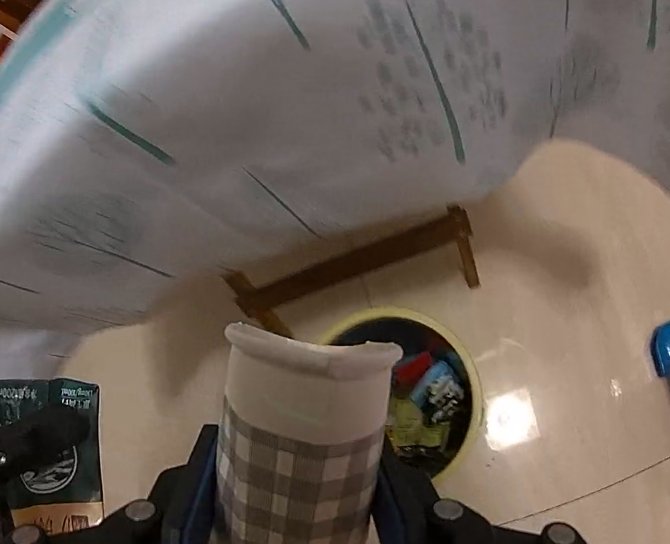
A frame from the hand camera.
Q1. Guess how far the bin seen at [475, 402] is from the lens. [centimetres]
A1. About 41.6 centimetres.

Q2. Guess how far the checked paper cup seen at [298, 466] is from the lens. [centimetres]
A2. About 7.2 centimetres.

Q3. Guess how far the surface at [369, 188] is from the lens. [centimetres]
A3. About 24.6 centimetres.

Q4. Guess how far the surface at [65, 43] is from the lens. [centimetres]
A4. About 20.7 centimetres.

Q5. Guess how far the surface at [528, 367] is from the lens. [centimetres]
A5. About 62.1 centimetres.

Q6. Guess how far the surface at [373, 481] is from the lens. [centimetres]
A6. About 8.2 centimetres.

